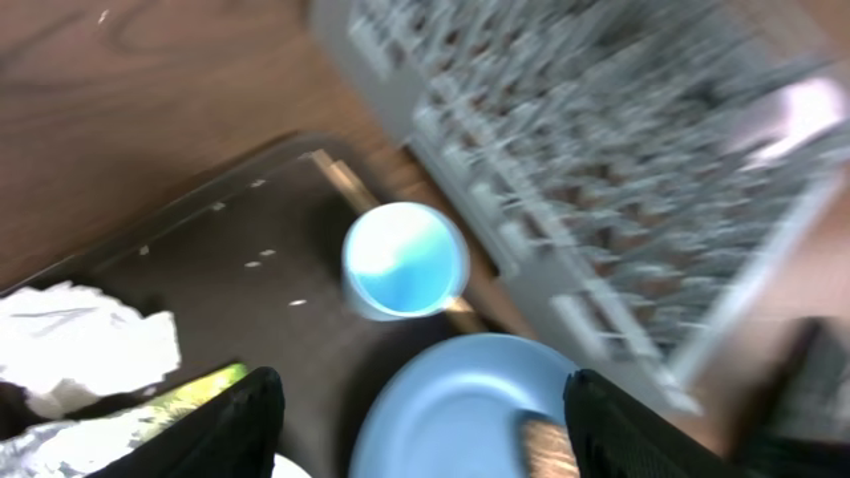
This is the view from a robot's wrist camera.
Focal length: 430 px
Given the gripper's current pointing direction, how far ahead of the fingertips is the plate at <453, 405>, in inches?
About 6.9 in.

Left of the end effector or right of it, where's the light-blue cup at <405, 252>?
Left.

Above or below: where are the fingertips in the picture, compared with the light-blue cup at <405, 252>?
Below.

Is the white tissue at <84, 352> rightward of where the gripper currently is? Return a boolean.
False

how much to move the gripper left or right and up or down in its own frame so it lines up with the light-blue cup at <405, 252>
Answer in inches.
Left 0.7 in, down 3.3 in.

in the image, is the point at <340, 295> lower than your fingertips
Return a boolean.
False.

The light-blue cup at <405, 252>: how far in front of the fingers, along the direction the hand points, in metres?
About 0.225 m.

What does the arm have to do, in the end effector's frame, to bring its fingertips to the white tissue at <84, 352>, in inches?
Left 8.2 in, down 4.1 in, forward 5.2 in.

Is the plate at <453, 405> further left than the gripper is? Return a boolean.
False

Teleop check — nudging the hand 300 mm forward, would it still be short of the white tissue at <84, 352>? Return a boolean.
False

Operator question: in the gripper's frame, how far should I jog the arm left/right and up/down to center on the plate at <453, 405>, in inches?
Right 0.8 in, down 7.6 in.

